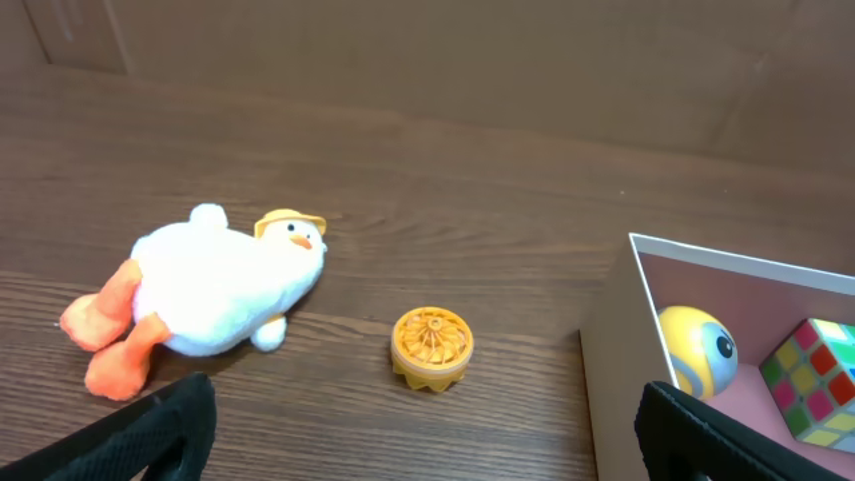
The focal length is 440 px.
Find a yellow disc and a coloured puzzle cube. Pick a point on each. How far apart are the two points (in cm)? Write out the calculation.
Yellow disc: pixel (432, 334), depth ≈ 27.5 cm
Coloured puzzle cube: pixel (808, 369), depth ≈ 27.0 cm
Offset across the image ≈ 23.8 cm
Depth offset = 27.5 - 27.0 = 0.5 cm
Distance = √(offset across the image² + depth offset²) = √(23.8² + 0.5²) = 23.8 cm
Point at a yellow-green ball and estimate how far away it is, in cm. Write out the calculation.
Position in the image: (699, 340)
Edge pixels: (689, 308), (715, 393)
Size in pixels = √((715 - 689)² + (393 - 308)²) = 89 px
Physical size ≈ 5.1 cm
Depth = focal length × physical size / size in pixels = 440 × 5.1 / 89 = 25.2 cm
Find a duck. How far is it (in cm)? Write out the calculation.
Position in the image: (209, 282)
Edge pixels: (176, 224), (219, 353)
Size in pixels = √((219 - 176)² + (353 - 224)²) = 136 px
Physical size ≈ 7.9 cm
Depth = focal length × physical size / size in pixels = 440 × 7.9 / 136 = 25.6 cm
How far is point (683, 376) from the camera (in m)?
0.252
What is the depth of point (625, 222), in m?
0.449
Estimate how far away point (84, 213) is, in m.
0.361
